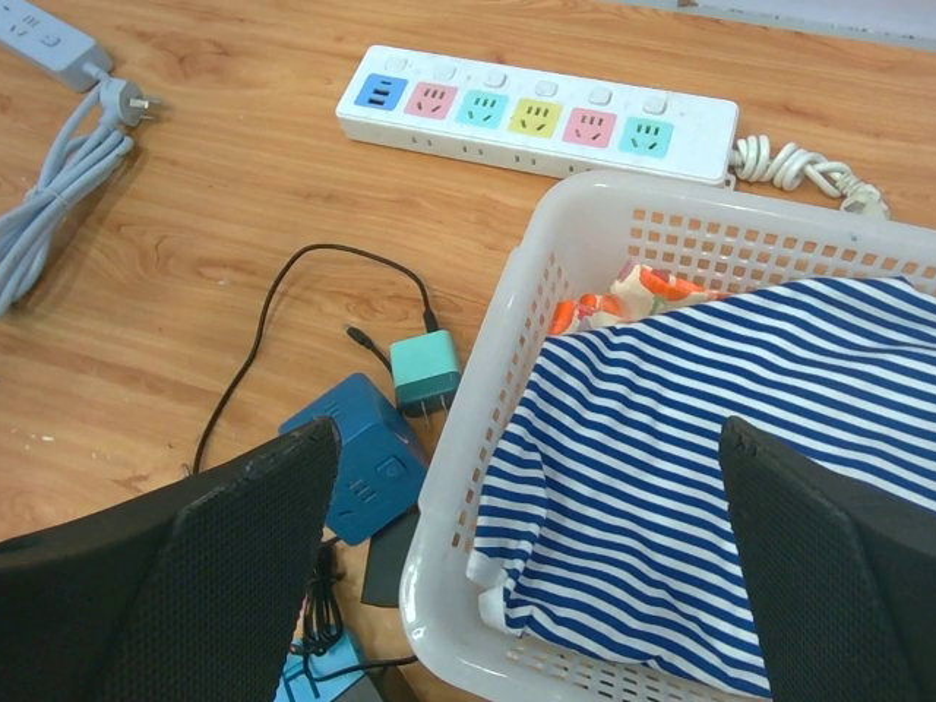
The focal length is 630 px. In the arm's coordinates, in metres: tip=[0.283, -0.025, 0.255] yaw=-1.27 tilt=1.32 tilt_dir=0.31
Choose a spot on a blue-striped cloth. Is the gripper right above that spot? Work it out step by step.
Blue-striped cloth: pixel (935, 402)
Going straight down, the gripper lands at: (552, 549)
Offset right in the picture ≈ 0.199 m
Offset up in the picture ≈ 0.070 m
Picture right, in the arm's axes = (cos(yaw), sin(yaw)) = (cos(-1.27), sin(-1.27)) = (0.296, -0.955)
Picture up, in the arm's axes = (-sin(yaw), cos(yaw)) = (0.955, 0.296)
Move = offset right * picture right + offset up * picture up = 0.199 * (0.296, -0.955) + 0.070 * (0.955, 0.296) = (0.126, -0.169) m
New position = tip + move = (0.283, -0.025) + (0.126, -0.169) = (0.409, -0.194) m
Distance to move = sqrt(0.126^2 + (-0.169)^2) = 0.211 m
Lined up (within 0.02 m)? 0.211 >= 0.02, so no
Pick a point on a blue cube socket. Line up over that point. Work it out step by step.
Blue cube socket: pixel (379, 478)
Going straight down, the gripper lands at: (552, 549)
Offset right in the picture ≈ -0.091 m
Offset up in the picture ≈ 0.037 m
Picture right, in the arm's axes = (cos(yaw), sin(yaw)) = (cos(-1.27), sin(-1.27)) = (0.296, -0.955)
Picture up, in the arm's axes = (-sin(yaw), cos(yaw)) = (0.955, 0.296)
Move = offset right * picture right + offset up * picture up = -0.091 * (0.296, -0.955) + 0.037 * (0.955, 0.296) = (0.008, 0.098) m
New position = tip + move = (0.283, -0.025) + (0.008, 0.098) = (0.291, 0.073) m
Distance to move = sqrt(0.008^2 + 0.098^2) = 0.098 m
Lined up to begin with (within 0.02 m)? 0.098 >= 0.02, so no
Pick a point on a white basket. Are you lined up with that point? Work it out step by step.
White basket: pixel (742, 242)
Going straight down, the gripper lands at: (552, 549)
Offset right in the picture ≈ 0.106 m
Offset up in the picture ≈ 0.159 m
Picture right, in the arm's axes = (cos(yaw), sin(yaw)) = (cos(-1.27), sin(-1.27)) = (0.296, -0.955)
Picture up, in the arm's axes = (-sin(yaw), cos(yaw)) = (0.955, 0.296)
Move = offset right * picture right + offset up * picture up = 0.106 * (0.296, -0.955) + 0.159 * (0.955, 0.296) = (0.183, -0.054) m
New position = tip + move = (0.283, -0.025) + (0.183, -0.054) = (0.466, -0.079) m
Distance to move = sqrt(0.183^2 + (-0.054)^2) = 0.191 m
Lined up (within 0.02 m)? 0.191 >= 0.02, so no
